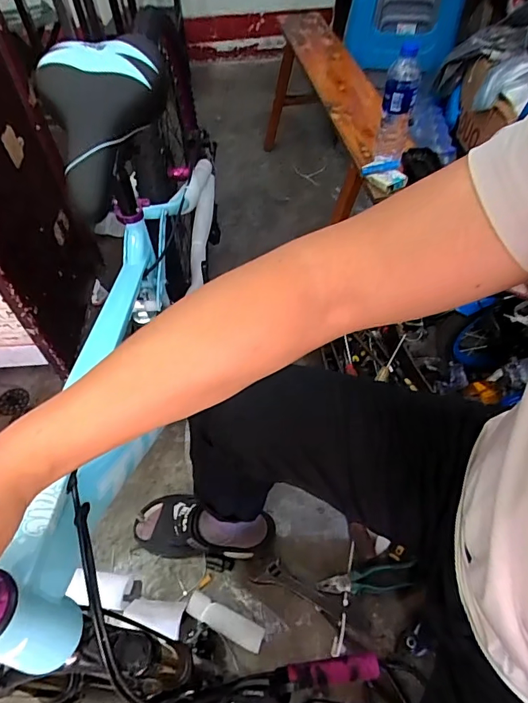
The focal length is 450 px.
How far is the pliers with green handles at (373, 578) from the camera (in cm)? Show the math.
Edge pixels: (318, 583), (417, 577)
True size: about 18.8 cm
Size in pixels = sqrt((417 - 318)^2 + (583 - 577)^2) = 99 px
Depth = focal length * true size / size in pixels = 450 * 18.8 / 99 = 85.5 cm
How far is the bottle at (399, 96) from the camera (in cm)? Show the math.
Edge pixels: (411, 41), (386, 159)
True size: about 25.6 cm
Size in pixels = sqrt((411 - 386)^2 + (159 - 41)^2) = 121 px
Depth = focal length * true size / size in pixels = 450 * 25.6 / 121 = 95.2 cm
